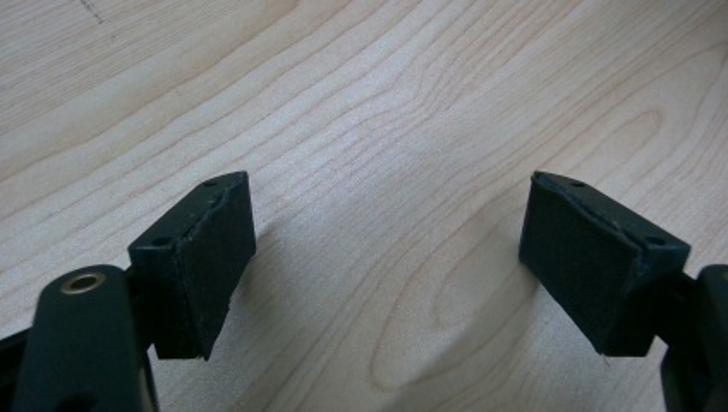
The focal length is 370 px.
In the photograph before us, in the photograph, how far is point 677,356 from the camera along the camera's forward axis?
0.059 m

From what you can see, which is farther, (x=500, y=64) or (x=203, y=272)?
(x=500, y=64)

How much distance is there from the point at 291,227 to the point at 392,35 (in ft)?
0.276

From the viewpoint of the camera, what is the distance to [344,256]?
0.105 meters

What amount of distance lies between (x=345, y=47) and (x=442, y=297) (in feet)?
0.314

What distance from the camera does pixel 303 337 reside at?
0.096m

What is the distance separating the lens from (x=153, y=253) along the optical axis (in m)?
0.061

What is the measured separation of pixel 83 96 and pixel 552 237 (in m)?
0.151

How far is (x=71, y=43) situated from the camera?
0.447 feet

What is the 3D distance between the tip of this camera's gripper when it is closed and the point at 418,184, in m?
0.014

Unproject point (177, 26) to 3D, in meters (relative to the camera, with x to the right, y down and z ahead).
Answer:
(-0.071, -0.069, 0.141)

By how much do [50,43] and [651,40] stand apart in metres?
0.225

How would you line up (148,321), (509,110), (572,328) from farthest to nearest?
(509,110) → (572,328) → (148,321)

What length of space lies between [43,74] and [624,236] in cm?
17.8

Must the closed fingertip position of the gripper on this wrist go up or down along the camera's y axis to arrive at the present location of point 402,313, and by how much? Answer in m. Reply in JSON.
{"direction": "down", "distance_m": 0.033}

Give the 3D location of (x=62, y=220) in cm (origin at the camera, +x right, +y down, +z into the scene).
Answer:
(-8.8, 0.4, 10.8)

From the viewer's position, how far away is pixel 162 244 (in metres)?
0.063

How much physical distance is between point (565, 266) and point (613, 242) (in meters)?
0.014

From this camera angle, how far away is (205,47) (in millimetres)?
137

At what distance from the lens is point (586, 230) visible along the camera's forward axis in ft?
0.228

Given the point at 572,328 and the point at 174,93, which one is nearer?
the point at 572,328

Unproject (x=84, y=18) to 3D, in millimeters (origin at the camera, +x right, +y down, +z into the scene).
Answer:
(-107, -72, 142)

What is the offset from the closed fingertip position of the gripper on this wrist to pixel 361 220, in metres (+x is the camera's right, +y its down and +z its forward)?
(-0.006, 0.009, 0.002)

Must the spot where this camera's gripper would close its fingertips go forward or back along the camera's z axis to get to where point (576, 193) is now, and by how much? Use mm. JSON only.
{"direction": "back", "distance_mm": 32}

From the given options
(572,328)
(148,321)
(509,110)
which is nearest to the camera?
(148,321)

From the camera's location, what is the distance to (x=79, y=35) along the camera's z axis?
0.138 meters

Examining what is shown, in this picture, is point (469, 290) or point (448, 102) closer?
point (469, 290)
